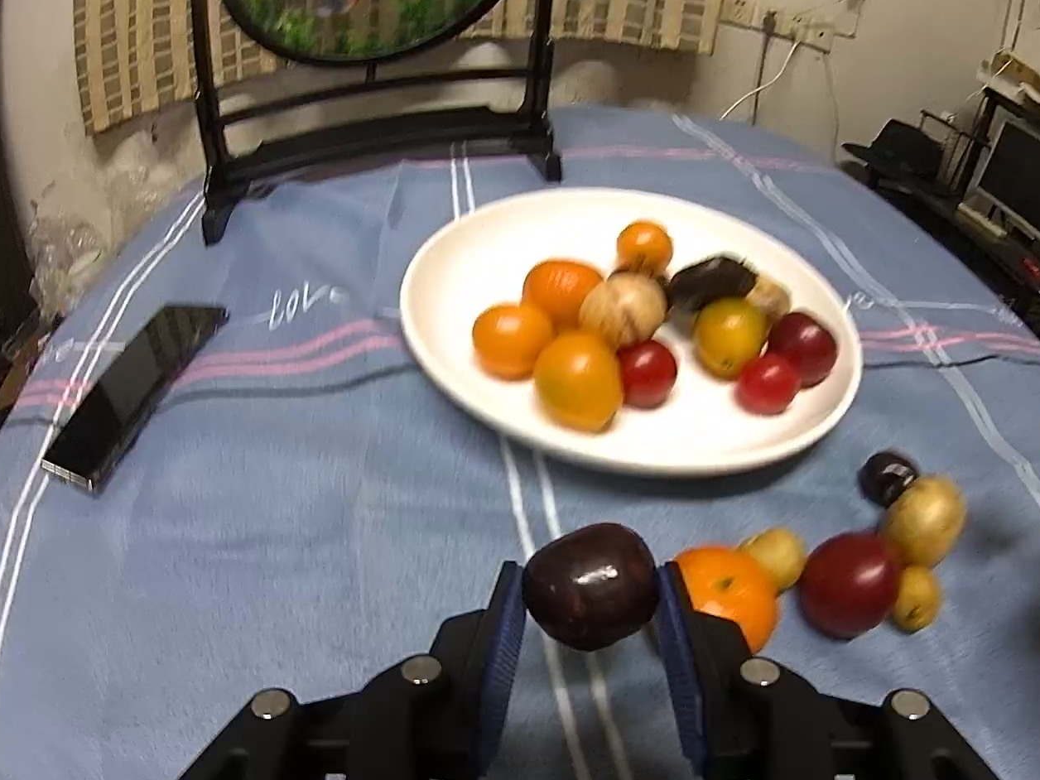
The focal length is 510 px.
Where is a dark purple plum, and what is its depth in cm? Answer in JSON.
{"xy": [590, 585], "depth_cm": 10.7}
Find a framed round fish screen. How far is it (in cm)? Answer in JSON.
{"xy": [377, 45], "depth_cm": 34.0}
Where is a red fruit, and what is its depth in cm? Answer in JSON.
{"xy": [849, 583], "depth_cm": 16.1}
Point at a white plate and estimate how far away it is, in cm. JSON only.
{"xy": [456, 334], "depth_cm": 25.8}
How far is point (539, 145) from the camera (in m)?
0.453
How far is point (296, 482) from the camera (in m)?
0.200
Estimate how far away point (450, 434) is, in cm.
22.8
